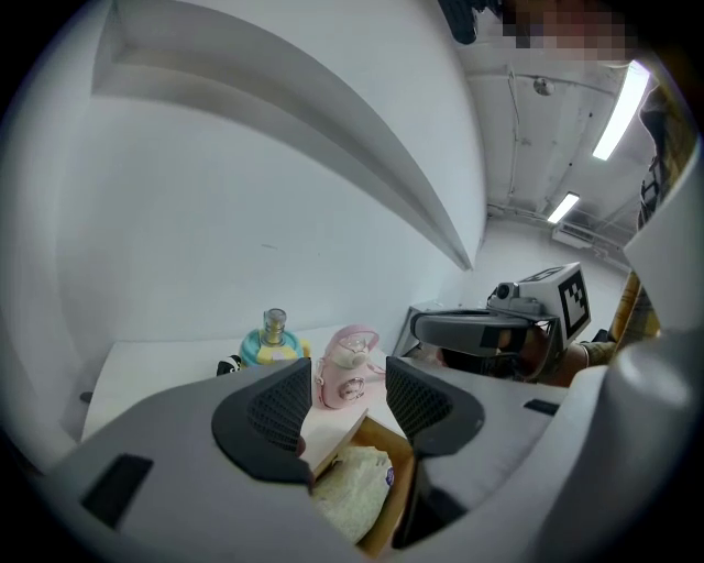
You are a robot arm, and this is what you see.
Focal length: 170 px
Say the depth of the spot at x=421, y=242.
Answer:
about 111.0 centimeters
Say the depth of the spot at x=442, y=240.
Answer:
about 144.9 centimeters
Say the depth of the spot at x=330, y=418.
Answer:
about 29.5 centimeters
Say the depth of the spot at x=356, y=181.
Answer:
about 55.6 centimeters
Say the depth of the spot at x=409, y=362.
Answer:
about 8.4 centimeters
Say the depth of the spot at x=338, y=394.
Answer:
about 28.7 centimeters
